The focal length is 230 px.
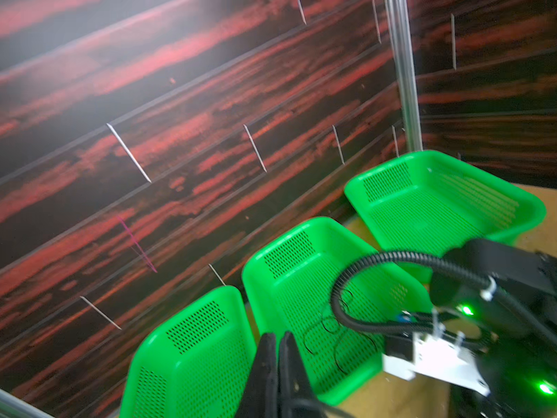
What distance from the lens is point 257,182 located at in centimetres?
57.4

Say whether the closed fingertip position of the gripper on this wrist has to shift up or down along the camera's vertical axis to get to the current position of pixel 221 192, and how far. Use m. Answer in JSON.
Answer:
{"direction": "up", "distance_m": 0.088}

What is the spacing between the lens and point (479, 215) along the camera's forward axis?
1.731 ft

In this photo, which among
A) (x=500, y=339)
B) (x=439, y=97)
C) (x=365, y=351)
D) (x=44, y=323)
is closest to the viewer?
(x=500, y=339)

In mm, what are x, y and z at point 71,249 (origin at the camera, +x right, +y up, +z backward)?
(-390, -72, -436)

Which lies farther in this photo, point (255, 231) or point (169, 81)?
point (255, 231)

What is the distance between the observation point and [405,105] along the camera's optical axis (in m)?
0.739

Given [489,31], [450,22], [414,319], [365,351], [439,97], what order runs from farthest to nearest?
[439,97] → [450,22] → [489,31] → [365,351] → [414,319]

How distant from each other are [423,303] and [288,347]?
35.4 centimetres

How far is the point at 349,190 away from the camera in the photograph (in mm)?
683

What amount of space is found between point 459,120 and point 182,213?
2.503 ft

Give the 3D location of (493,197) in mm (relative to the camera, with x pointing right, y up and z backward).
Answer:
(440, 22, -485)

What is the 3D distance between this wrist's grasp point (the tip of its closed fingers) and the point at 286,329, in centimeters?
46.4

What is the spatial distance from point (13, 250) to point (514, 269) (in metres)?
0.684

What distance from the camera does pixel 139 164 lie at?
1.475 feet

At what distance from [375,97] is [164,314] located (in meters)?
0.786

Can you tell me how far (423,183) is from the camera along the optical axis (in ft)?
2.253

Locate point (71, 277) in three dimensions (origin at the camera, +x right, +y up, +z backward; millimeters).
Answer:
(-401, -124, -448)

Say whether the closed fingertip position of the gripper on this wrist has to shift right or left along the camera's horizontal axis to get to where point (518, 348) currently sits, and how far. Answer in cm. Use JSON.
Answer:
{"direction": "right", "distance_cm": 21.7}

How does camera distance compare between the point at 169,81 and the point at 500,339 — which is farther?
the point at 169,81

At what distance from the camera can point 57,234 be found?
0.421 m

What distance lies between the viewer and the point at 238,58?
1.587ft

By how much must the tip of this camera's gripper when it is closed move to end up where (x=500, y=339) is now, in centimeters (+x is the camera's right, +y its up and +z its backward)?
(21.2, -6.3, -12.9)

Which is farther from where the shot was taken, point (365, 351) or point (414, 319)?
point (365, 351)

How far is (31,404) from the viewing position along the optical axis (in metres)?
0.480

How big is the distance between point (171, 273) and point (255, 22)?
1.760ft

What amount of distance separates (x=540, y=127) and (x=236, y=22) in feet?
2.256
